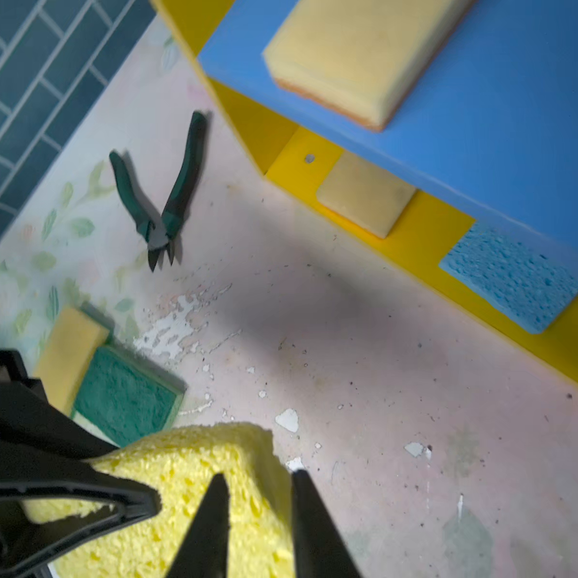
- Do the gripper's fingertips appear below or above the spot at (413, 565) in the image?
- above
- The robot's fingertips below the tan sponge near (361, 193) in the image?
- yes
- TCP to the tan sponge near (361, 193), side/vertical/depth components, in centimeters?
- right by 9.0 cm; up by 4.2 cm; forward by 21.4 cm
